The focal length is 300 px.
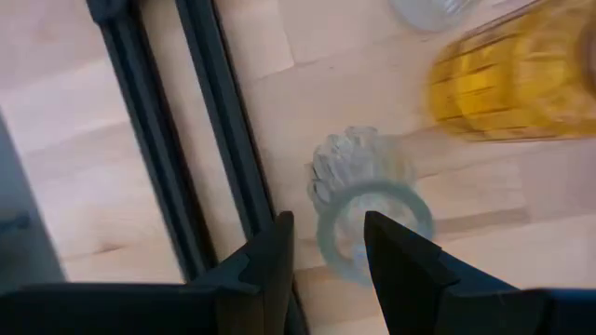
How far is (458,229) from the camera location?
0.204 metres

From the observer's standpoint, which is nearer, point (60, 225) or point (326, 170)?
point (326, 170)

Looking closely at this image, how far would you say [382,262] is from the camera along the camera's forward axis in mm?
88

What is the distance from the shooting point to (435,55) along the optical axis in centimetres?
18.8

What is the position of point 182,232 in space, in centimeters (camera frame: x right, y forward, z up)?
(-8.3, 21.1, -4.3)

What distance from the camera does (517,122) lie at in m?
0.120

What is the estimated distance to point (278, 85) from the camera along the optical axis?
0.205 meters

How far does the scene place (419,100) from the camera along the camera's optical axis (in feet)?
0.637

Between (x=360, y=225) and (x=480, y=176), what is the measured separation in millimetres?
85

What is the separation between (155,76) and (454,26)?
196mm

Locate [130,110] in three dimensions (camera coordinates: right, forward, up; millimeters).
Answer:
(-112, 198, 40)

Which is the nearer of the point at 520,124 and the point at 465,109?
the point at 520,124

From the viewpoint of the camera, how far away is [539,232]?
197mm

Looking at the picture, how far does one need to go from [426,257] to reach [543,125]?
8.2 cm

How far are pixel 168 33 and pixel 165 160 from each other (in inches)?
3.44

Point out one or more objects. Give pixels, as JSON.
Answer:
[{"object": "small clear vase", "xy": [358, 201]}]

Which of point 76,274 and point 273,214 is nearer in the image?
point 273,214

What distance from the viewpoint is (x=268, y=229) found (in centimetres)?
8.8
